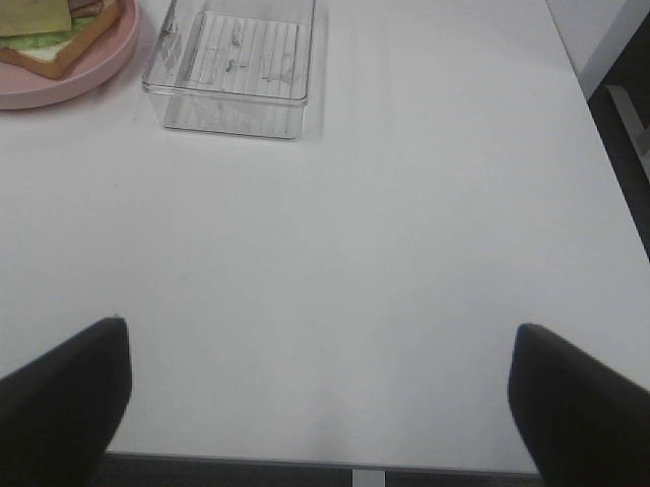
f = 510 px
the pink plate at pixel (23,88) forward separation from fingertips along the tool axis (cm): 35.9
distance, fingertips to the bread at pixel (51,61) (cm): 43.1
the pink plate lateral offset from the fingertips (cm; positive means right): -25.3
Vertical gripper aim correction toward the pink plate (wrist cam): up
